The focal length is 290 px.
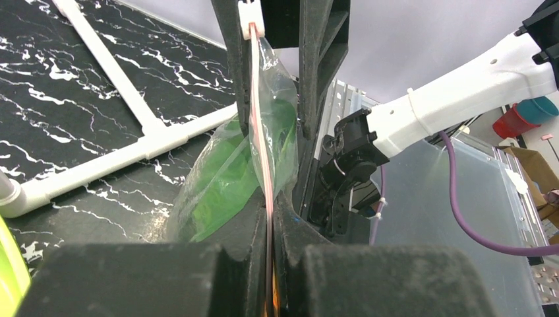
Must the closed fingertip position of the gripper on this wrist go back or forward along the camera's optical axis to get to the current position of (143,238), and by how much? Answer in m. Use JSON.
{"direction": "forward", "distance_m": 0.225}

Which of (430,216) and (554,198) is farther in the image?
(554,198)

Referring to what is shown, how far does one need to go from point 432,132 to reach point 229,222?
354 millimetres

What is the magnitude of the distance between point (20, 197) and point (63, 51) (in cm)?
30.1

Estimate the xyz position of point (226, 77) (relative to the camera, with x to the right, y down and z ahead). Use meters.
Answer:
(-0.099, -0.173, 0.589)

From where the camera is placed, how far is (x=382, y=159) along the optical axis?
41.3cm

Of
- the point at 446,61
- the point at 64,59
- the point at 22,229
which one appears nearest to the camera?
the point at 22,229

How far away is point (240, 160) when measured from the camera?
14.8 cm

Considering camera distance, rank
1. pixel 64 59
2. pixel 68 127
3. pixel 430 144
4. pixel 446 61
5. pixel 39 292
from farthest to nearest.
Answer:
1. pixel 430 144
2. pixel 446 61
3. pixel 64 59
4. pixel 68 127
5. pixel 39 292

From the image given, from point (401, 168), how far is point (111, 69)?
1.934ft

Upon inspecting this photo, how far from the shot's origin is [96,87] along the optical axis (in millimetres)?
473

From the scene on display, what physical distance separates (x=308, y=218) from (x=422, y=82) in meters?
0.436

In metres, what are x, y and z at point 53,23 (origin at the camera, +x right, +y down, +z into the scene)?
(-0.405, -0.252, 0.514)

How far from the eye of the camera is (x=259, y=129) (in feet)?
0.406

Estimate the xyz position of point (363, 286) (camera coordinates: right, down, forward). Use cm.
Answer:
(1.0, 1.4, 3.1)

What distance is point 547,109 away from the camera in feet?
7.350

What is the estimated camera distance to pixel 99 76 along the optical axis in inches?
19.16

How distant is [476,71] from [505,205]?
1.686ft

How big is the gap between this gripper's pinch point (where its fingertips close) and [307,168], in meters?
0.387

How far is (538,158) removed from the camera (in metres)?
2.054

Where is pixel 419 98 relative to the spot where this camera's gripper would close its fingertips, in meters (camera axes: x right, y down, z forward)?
(0.189, -0.098, 0.214)

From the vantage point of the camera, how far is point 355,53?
0.638 metres

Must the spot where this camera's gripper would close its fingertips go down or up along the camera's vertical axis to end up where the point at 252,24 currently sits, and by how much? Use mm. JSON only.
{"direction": "up", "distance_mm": 81}

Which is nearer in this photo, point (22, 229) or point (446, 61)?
point (22, 229)

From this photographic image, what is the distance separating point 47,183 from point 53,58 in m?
0.257

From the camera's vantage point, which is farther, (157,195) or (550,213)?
(550,213)

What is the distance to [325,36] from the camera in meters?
0.160
